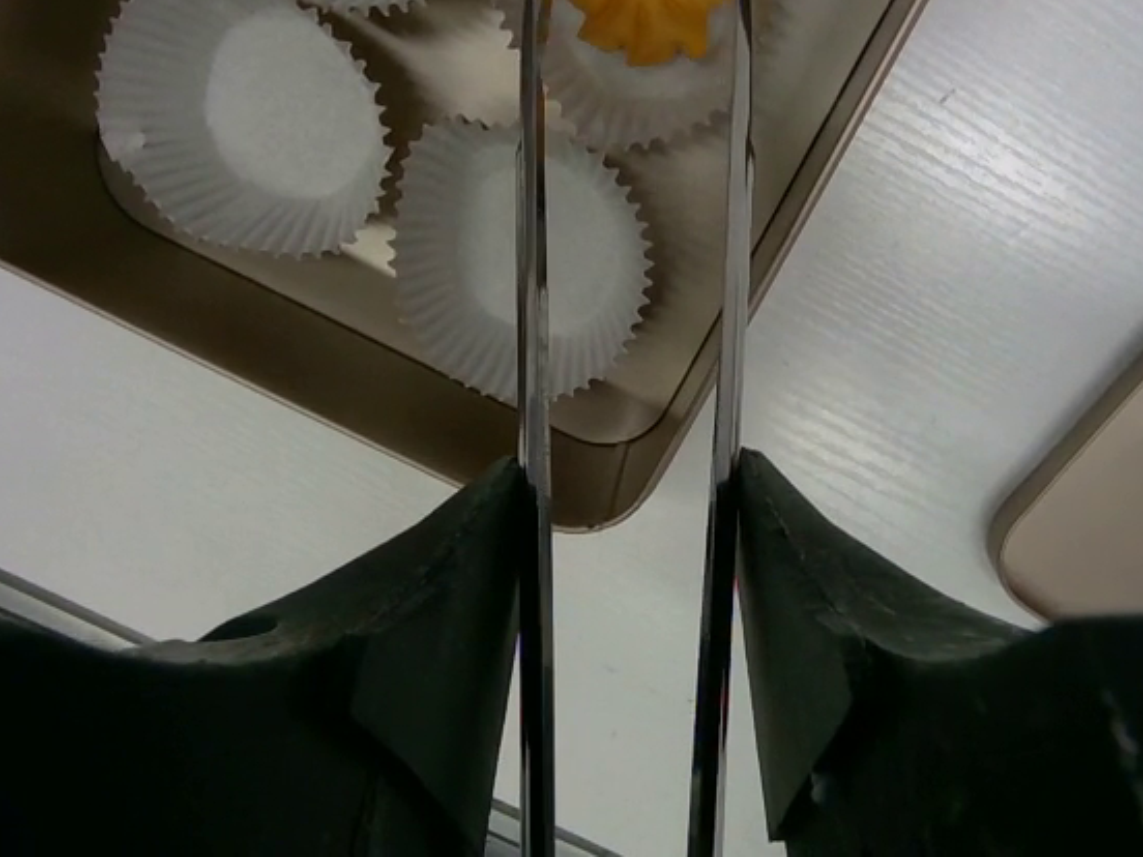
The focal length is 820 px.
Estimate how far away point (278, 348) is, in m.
0.215
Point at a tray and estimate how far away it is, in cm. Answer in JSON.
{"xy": [313, 334], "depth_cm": 23.4}
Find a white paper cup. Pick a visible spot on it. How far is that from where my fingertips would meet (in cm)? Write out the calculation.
Where the fingertips would meet: pixel (631, 472), depth: about 14.9 cm
White paper cup: pixel (239, 112), depth: about 22.4 cm
Forward = object depth - fingertip depth = 22.4 - 14.9 = 7.5 cm
Right of the fingertips: about -11.1 cm
Down from the fingertips: about -8.9 cm
Distance = sqrt(forward^2 + right^2 + down^2) = sqrt(7.5^2 + (-11.1)^2 + (-8.9)^2) = 16.1 cm
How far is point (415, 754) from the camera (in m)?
0.072
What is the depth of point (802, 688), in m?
0.065
